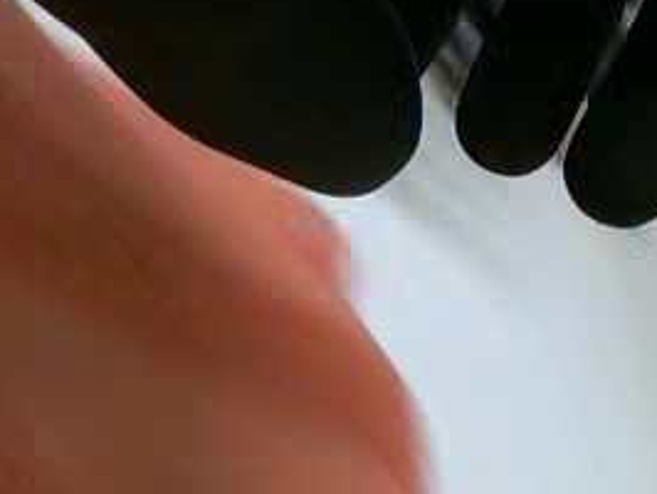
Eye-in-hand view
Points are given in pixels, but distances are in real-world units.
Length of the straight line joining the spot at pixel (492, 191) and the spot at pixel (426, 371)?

Roughly 150 millimeters

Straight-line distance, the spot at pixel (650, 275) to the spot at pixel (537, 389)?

Roughly 295 millimeters

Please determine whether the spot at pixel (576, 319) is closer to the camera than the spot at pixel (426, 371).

No

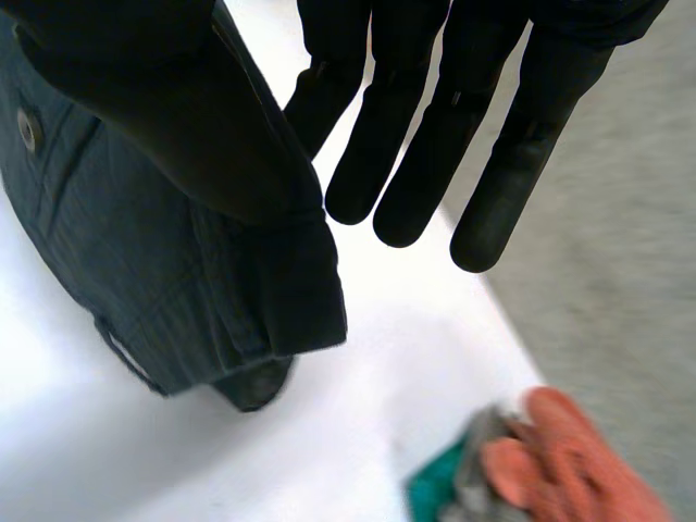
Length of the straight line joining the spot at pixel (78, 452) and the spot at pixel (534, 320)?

Roughly 661 millimeters

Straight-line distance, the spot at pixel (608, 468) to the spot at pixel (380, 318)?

Roughly 265 millimeters

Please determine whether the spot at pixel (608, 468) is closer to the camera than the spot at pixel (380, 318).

Yes

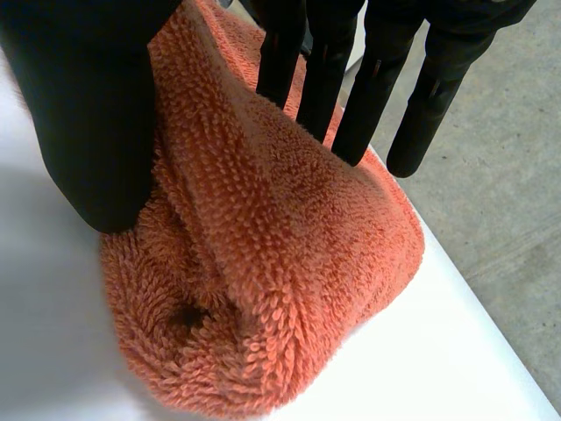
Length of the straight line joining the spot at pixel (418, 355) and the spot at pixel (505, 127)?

Roughly 551 millimeters

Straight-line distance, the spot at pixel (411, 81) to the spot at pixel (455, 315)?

Roughly 571 millimeters

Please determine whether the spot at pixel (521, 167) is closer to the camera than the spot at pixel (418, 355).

No

